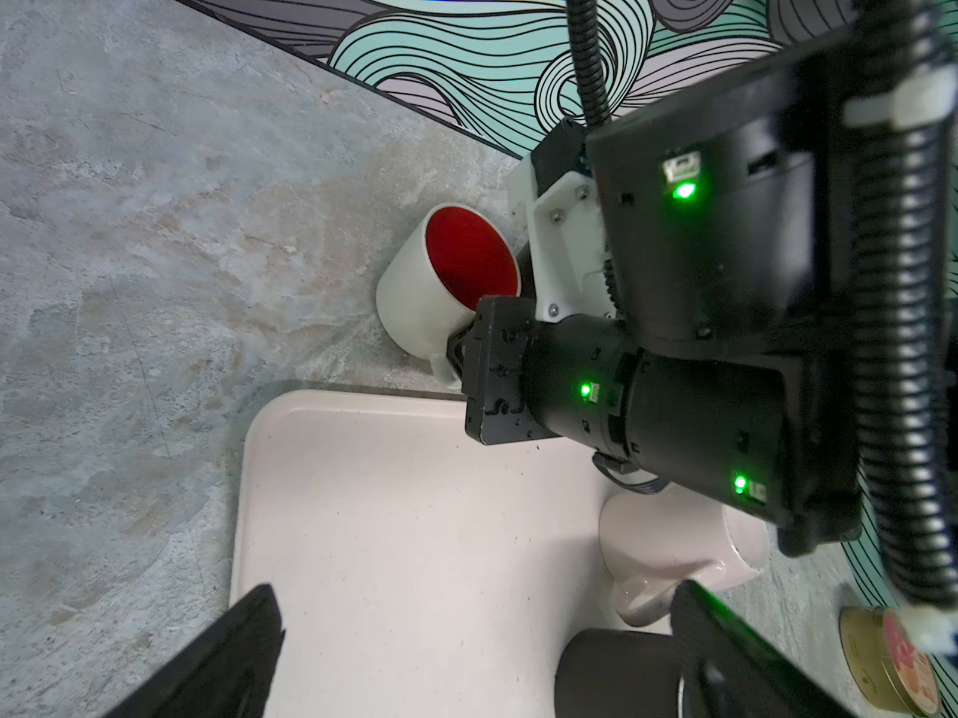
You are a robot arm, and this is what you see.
lateral move to align with the cream tray at pixel (405,529):
Left 43 millimeters
gripper advance to level with the cream tray at pixel (405,529):
133 millimeters
the pink mug at pixel (673,546) left/right from fingers:
Right 146 millimeters
